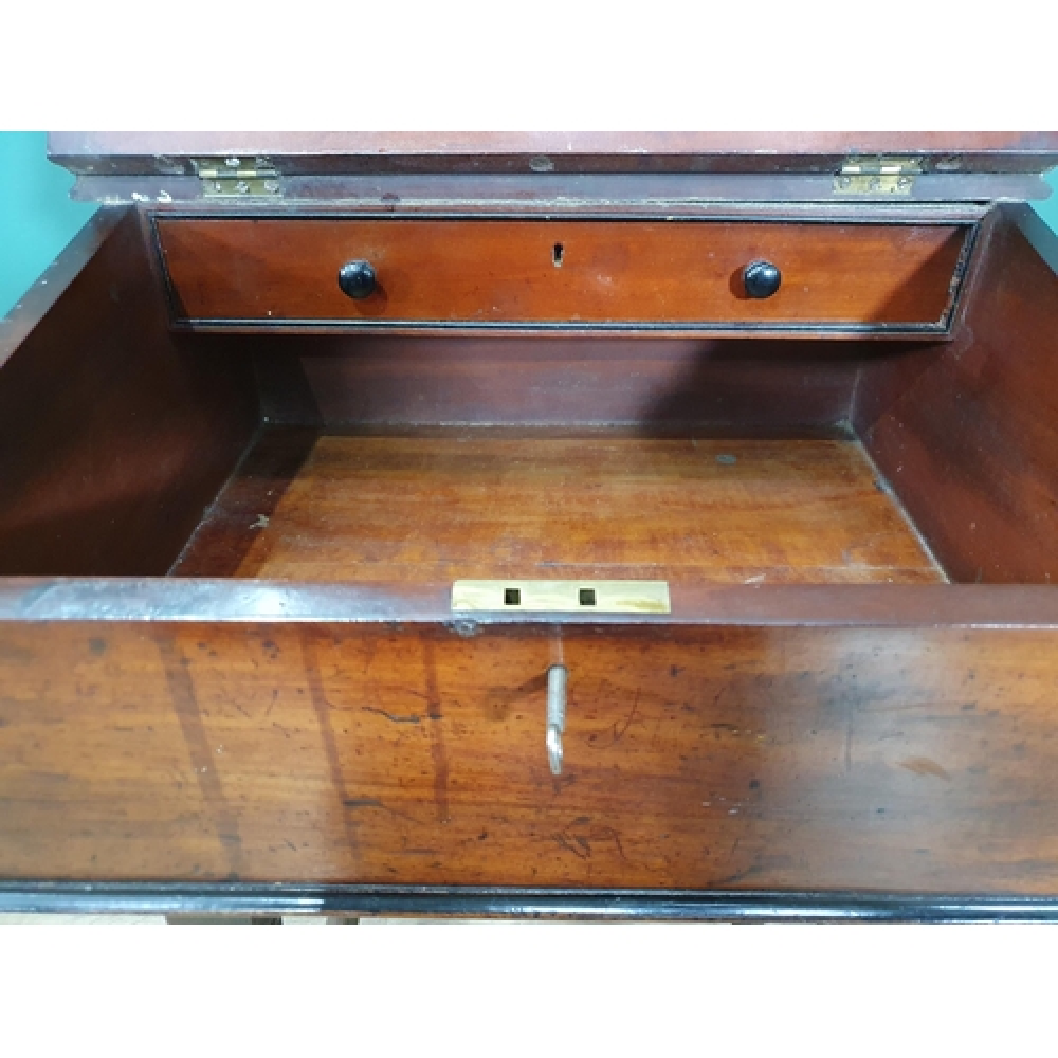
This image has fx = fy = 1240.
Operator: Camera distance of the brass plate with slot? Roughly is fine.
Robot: 49 cm.
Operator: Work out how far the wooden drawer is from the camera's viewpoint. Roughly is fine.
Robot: 69 cm.
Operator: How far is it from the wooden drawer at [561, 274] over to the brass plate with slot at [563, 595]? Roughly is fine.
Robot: 27 cm.
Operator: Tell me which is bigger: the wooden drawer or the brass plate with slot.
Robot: The wooden drawer.
